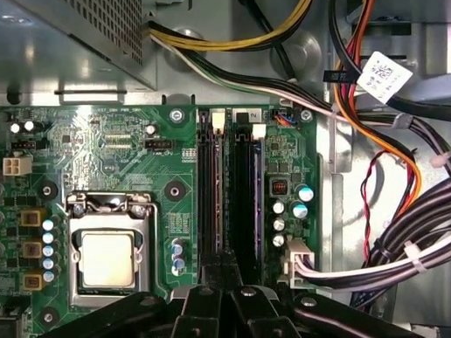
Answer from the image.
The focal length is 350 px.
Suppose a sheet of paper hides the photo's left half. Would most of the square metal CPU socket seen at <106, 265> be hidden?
yes
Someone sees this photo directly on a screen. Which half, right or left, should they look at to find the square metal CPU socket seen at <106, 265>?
left
